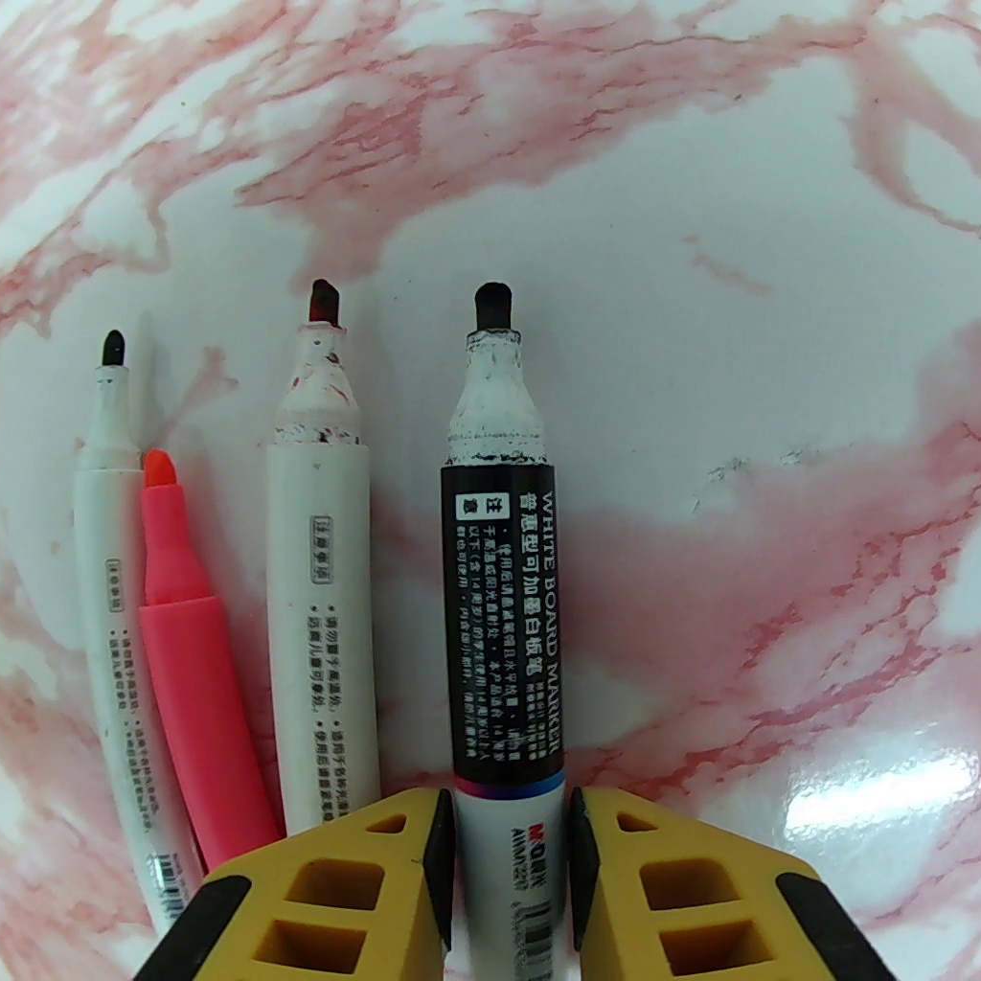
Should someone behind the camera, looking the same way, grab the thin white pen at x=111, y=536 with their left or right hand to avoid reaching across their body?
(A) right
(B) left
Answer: (B) left
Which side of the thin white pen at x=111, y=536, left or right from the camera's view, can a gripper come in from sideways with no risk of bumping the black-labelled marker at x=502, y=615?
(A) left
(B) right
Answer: (A) left
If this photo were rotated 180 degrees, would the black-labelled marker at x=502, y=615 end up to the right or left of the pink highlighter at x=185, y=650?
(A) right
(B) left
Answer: (B) left
